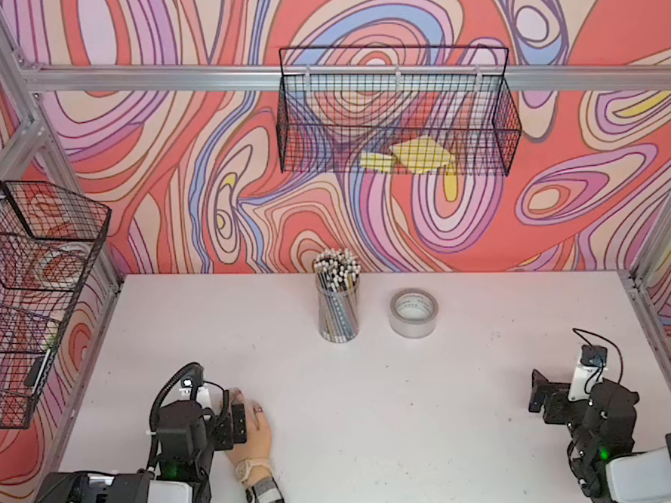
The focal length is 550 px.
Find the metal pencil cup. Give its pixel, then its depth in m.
(338, 274), 0.985 m
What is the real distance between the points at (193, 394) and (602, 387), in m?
0.587
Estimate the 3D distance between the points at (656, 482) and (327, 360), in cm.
62.2
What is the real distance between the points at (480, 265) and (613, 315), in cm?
29.8
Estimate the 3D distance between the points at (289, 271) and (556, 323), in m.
0.592
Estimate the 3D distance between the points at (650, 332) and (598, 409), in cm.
50.1
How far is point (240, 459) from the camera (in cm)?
90.5
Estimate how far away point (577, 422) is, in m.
0.845
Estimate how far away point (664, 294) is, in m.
1.202
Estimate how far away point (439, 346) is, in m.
1.129
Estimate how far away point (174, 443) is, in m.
0.727
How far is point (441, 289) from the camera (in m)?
1.230
